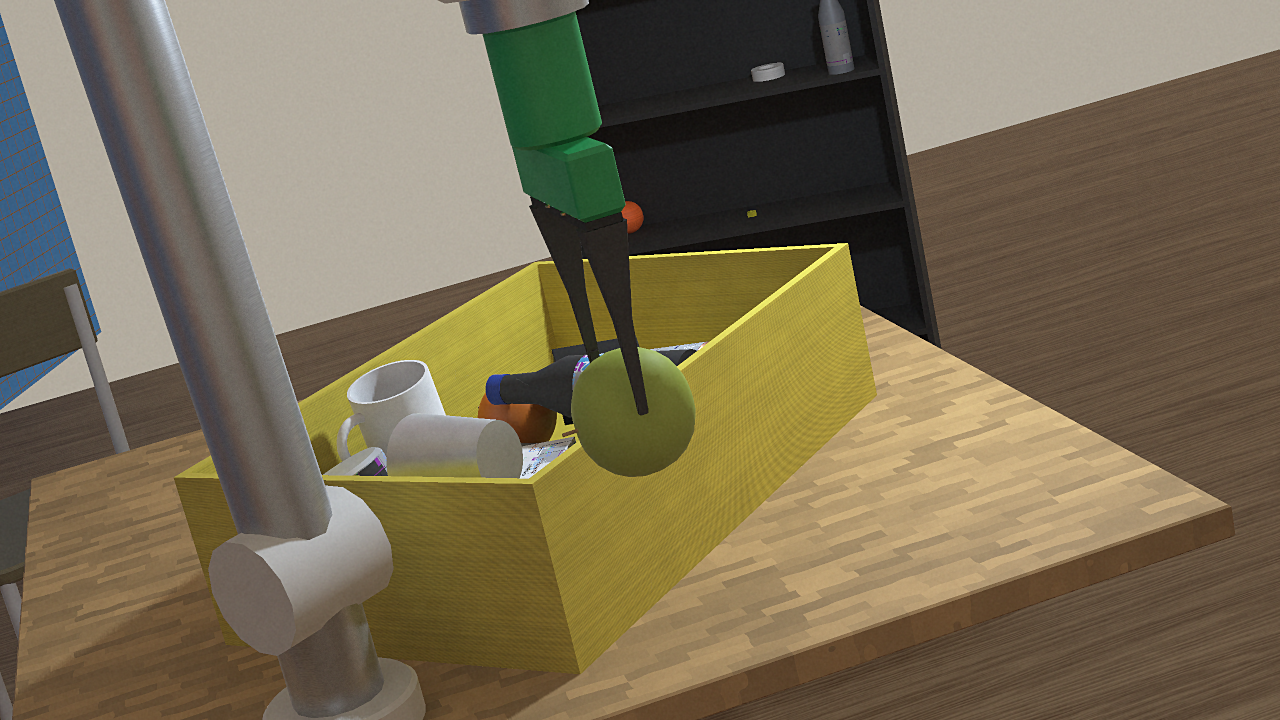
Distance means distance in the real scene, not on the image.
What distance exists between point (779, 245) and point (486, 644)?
2.071 m

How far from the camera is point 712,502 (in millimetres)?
1740

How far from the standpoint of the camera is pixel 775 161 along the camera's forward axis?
3.533m

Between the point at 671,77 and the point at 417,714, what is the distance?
2151 mm

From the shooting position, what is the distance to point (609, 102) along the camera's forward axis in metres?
3.543

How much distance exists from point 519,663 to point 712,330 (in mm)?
606

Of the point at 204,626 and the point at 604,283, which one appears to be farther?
the point at 204,626

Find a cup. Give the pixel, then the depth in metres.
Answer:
(453,448), 1.647 metres

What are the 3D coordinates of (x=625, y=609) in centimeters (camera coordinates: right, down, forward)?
(-1.2, 21.1, 161.6)

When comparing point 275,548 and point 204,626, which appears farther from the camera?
point 204,626

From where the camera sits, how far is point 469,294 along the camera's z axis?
6366 mm

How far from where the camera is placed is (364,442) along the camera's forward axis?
1.929 meters

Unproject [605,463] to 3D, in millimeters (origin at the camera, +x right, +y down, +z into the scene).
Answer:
(-22, 65, 1200)

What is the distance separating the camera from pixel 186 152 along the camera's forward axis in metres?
1.393

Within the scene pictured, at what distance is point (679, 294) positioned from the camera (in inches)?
82.65

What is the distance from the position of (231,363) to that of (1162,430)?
2941 millimetres

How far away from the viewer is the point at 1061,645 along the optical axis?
3232 mm

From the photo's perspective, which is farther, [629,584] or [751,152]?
[751,152]
